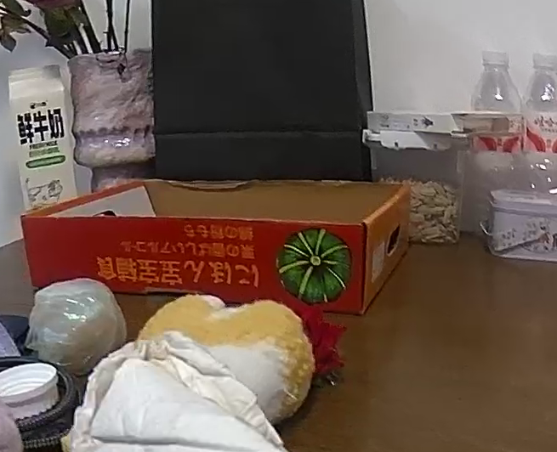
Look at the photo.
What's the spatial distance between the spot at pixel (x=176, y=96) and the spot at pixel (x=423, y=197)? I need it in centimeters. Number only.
31.5
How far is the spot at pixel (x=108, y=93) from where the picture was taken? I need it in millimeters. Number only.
765
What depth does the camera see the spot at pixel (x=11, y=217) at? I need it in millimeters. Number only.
1006
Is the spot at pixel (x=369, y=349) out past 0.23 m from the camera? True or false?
true
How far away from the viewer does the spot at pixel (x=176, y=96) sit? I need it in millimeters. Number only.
758
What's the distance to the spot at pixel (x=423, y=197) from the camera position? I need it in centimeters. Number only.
69.9
